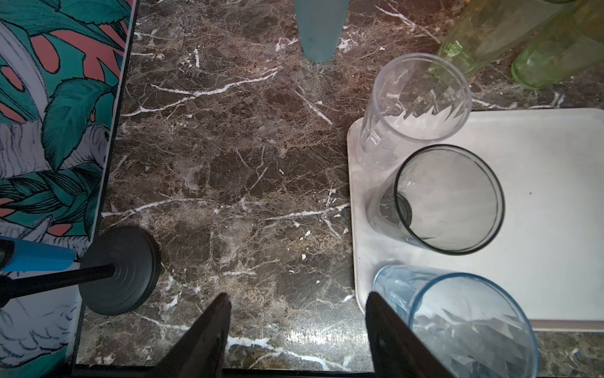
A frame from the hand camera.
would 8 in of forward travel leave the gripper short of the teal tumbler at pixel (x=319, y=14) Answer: Yes.
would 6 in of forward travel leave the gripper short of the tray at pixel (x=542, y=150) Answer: Yes.
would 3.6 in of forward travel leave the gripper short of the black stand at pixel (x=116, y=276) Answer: Yes.
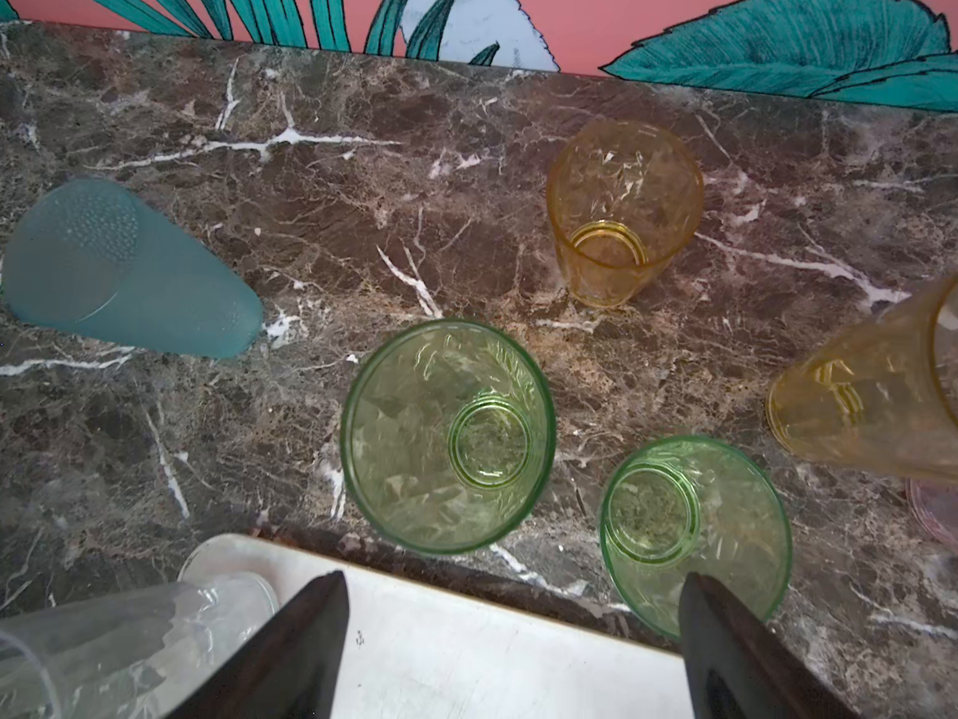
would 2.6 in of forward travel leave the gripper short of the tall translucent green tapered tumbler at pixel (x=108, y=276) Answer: Yes.
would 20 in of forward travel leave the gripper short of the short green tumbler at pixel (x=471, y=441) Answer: No.
